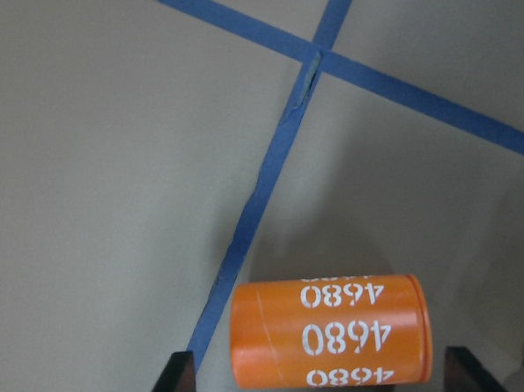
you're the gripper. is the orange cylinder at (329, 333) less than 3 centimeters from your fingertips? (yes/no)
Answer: Yes.
